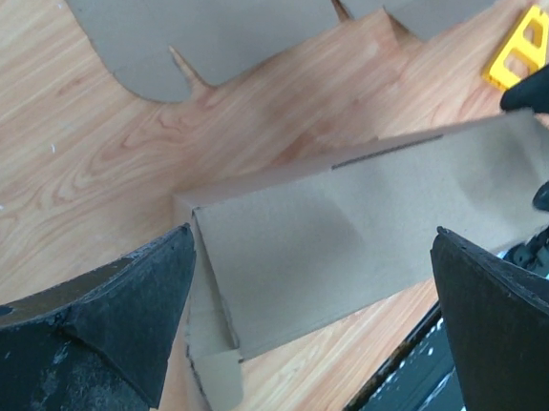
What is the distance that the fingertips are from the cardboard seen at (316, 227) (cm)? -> 2.7
